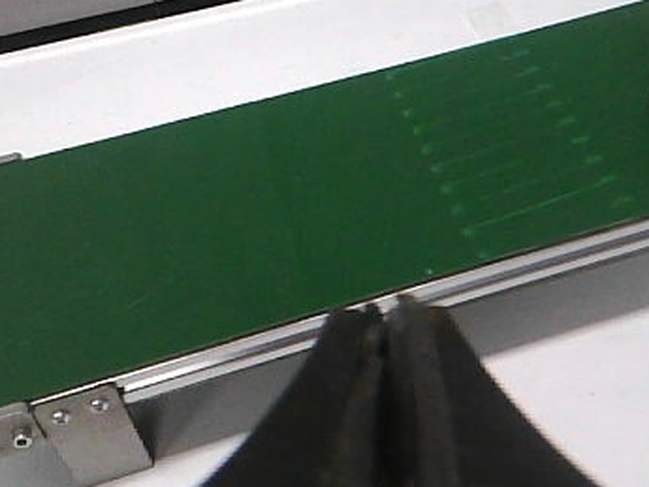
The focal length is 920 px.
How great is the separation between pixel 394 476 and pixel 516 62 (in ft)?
1.348

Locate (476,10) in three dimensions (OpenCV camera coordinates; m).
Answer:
(0.108, -0.166, 0.641)

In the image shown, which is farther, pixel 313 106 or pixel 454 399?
pixel 313 106

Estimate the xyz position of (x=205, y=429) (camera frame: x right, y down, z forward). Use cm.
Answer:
(-5.6, 8.7, 45.3)

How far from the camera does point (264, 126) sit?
0.481 m

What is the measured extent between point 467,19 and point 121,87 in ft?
0.800

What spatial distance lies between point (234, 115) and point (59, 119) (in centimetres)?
17.9

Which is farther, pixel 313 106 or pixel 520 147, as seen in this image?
pixel 313 106

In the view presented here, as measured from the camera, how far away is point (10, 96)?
2.093 ft

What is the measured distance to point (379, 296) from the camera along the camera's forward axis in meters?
0.401

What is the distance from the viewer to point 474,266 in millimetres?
405

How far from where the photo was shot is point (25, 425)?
39.3 centimetres

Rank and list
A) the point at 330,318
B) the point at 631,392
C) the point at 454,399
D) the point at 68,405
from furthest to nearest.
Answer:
1. the point at 631,392
2. the point at 68,405
3. the point at 330,318
4. the point at 454,399

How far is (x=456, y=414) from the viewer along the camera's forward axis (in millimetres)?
90

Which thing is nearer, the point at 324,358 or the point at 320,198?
the point at 324,358

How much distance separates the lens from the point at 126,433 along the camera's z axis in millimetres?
418

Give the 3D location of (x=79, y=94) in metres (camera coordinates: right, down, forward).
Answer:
(-0.165, -0.101, 0.631)

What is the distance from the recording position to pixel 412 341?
0.344 ft

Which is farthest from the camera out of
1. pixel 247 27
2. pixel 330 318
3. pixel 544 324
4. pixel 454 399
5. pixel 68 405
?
pixel 247 27

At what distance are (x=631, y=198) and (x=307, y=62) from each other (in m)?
0.278

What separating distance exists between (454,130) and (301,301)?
0.124m

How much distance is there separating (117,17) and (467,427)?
25.25 inches

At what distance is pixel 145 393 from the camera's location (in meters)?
0.404
